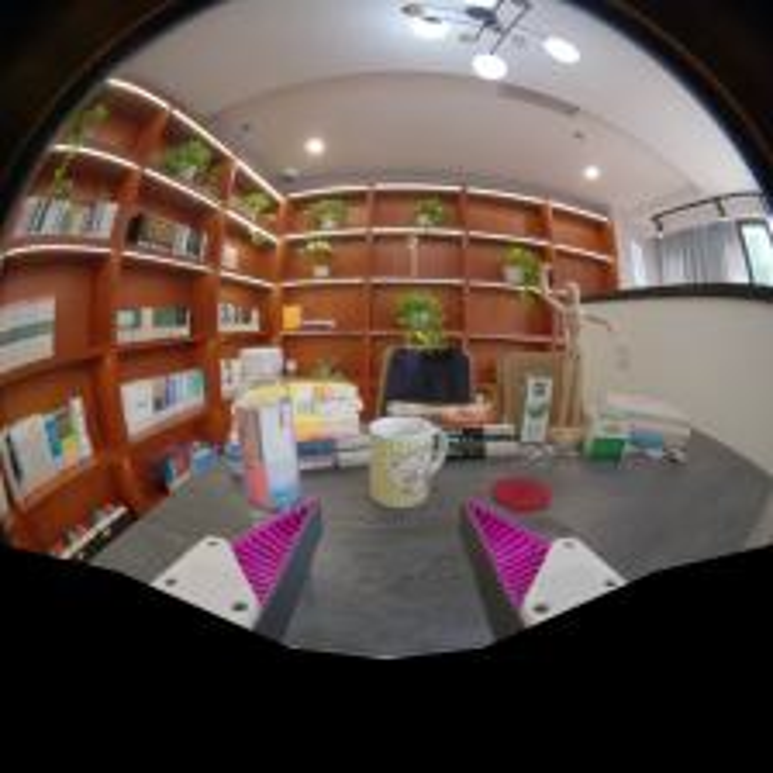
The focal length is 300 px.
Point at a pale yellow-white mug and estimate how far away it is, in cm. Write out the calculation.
Pixel: (405, 460)
Opposite edges: (370, 462), (436, 462)
Size in pixels = 436 - 370 = 66 px
Actual size: about 8.1 cm
Depth = focal length * actual size / size in pixels = 300 * 8.1 / 66 = 36.8 cm
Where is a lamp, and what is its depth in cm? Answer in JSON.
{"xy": [574, 322], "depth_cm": 49.9}
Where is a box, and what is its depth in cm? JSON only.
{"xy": [536, 408], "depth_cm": 54.0}
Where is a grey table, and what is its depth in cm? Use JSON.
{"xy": [381, 571], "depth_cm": 23.9}
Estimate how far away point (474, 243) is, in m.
2.391
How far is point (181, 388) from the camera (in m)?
1.527
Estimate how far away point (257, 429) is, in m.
0.243
